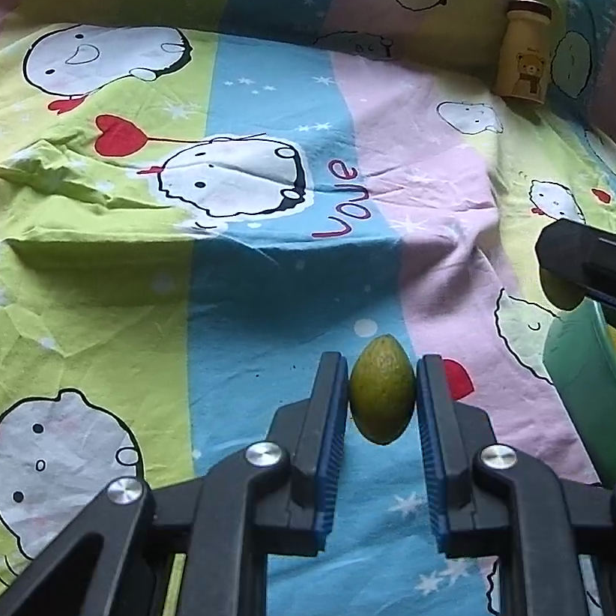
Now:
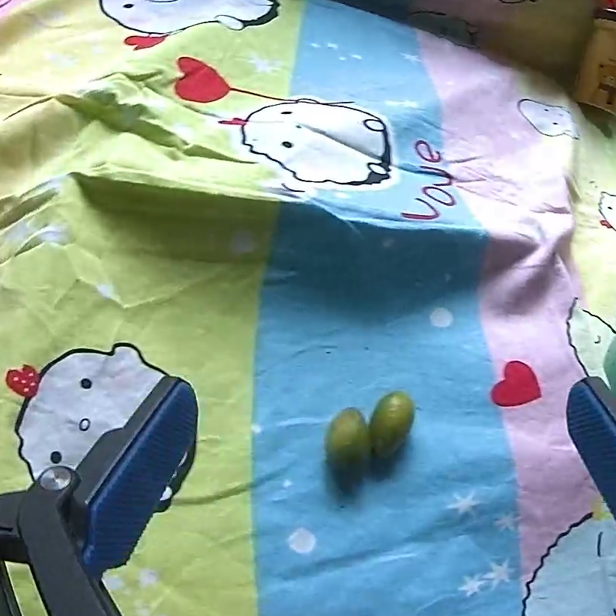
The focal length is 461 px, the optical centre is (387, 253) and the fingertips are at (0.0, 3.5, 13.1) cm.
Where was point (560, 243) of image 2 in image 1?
[482, 238]
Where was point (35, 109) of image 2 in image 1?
out of view
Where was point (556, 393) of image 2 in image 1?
[489, 385]
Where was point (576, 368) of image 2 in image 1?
[508, 357]
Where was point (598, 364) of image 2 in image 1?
[534, 351]
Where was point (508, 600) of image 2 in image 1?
[470, 594]
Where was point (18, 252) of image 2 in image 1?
out of view
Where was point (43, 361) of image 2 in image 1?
out of view
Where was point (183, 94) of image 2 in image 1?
[103, 151]
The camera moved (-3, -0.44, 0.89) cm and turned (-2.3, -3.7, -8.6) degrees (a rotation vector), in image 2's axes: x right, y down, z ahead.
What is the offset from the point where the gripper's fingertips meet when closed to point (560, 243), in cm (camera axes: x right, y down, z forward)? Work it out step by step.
In image 1: (482, 238)
Lens distortion: too large to triangulate
Depth ≈ 28.7 cm
Right of the camera ≈ 11.4 cm
Down from the camera ≈ -0.6 cm
From the fingertips = (right, down, depth) − fingertips = (11.4, -0.6, 28.7) − (0.0, 3.5, 13.1) = (11.4, -4.1, 15.6) cm
Between the fingers? no
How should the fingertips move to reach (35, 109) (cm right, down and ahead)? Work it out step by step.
In image 1: out of view, so can't triangulate
Depth ≈ 18.7 cm
Right of the camera ≈ -19.2 cm
Down from the camera ≈ -7.8 cm
From the fingertips = (right, down, depth) − fingertips = (-19.2, -7.8, 18.7) − (0.0, 3.5, 13.1) = (-19.2, -11.3, 5.6) cm
Between the fingers? no
